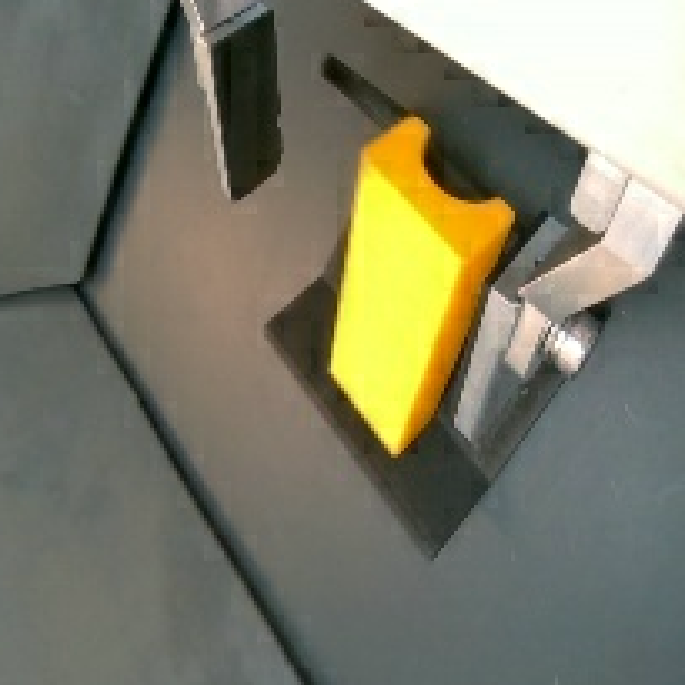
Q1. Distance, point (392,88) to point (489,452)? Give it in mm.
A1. Approximately 144 mm.

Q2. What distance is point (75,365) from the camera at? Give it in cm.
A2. Its depth is about 38.0 cm.

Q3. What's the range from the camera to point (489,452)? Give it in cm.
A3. Roughly 24.3 cm.

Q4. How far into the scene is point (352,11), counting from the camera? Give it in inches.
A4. It's roughly 10.9 in from the lens.

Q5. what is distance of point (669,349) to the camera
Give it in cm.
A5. Maybe 21.1 cm.

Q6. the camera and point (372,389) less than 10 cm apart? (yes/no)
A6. no

